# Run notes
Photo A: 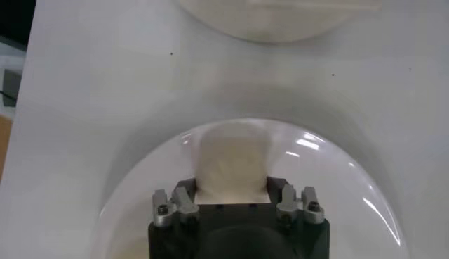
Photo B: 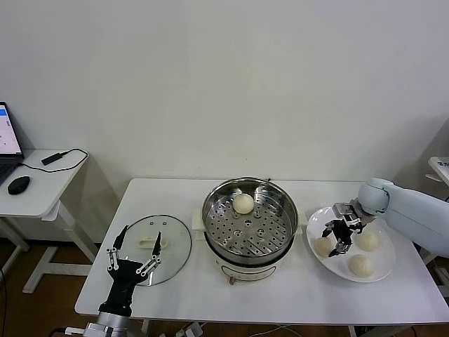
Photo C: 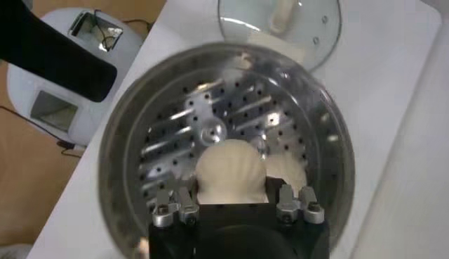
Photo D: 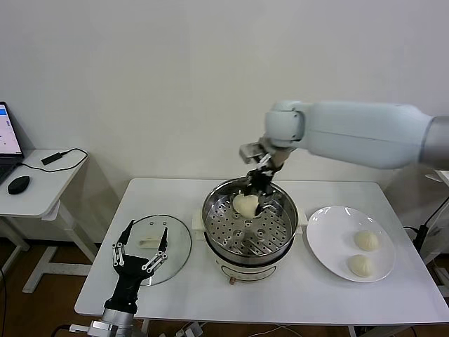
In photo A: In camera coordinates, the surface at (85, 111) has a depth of 25.6 cm.
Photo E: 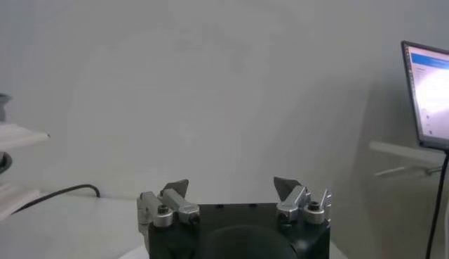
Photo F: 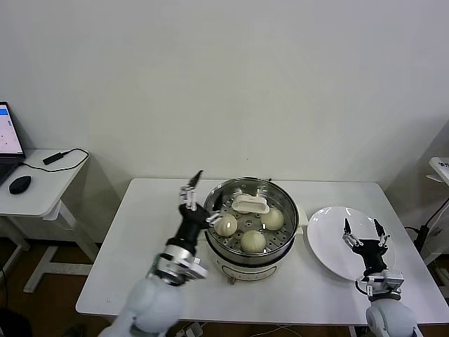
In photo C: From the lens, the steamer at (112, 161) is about 27.3 cm away.
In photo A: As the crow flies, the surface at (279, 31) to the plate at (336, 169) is 16.5 cm.
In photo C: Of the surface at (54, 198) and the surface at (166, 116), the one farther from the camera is the surface at (54, 198).
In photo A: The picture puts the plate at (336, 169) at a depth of 23.9 cm.
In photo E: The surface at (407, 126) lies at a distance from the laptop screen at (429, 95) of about 14.3 cm.
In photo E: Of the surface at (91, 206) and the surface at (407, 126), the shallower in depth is the surface at (91, 206).
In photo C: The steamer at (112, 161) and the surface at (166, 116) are 9.7 cm apart.
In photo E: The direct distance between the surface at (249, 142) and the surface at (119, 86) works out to 32.1 cm.
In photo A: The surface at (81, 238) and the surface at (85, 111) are 13.6 cm apart.
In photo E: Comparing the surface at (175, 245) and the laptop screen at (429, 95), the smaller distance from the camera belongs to the surface at (175, 245).
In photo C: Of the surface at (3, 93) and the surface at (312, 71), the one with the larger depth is the surface at (3, 93).
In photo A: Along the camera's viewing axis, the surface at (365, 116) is 26.7 cm out.
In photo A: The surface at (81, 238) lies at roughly 24.2 cm from the camera.
